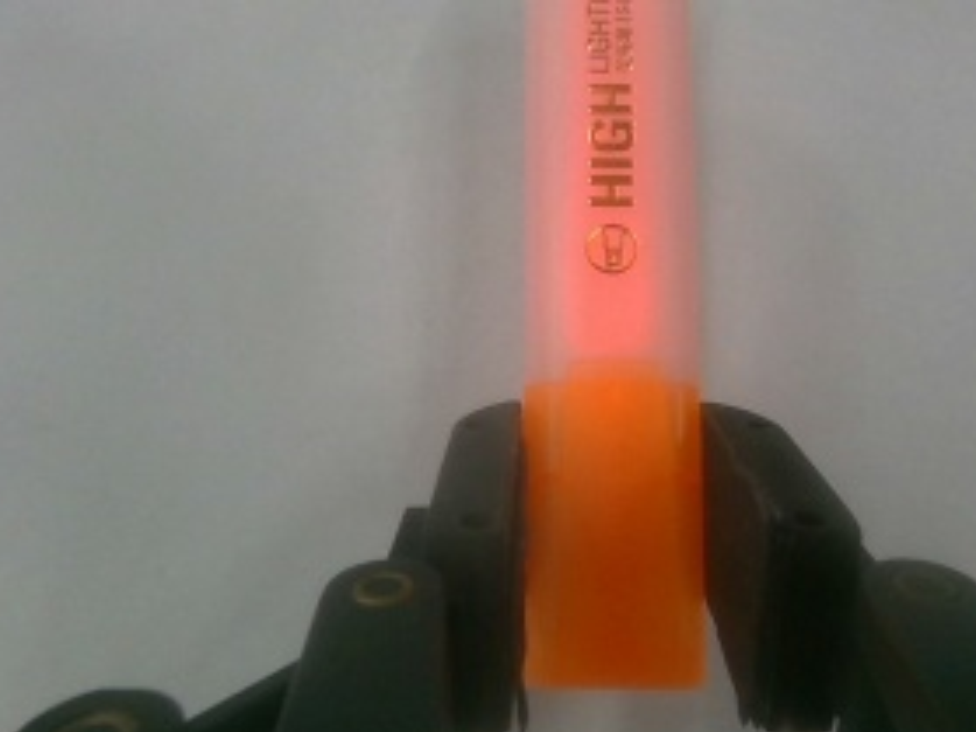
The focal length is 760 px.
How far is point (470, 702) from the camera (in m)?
0.071
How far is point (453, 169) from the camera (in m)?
0.140
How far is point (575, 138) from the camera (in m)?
0.088
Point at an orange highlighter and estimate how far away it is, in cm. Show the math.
Pixel: (613, 562)
Edge pixels: (529, 344), (694, 344)
Size in pixels = 694 - 529 = 165 px
True size: about 1.9 cm
Distance from the camera = focal length * true size / size in pixels = 760 * 1.9 / 165 = 8.8 cm
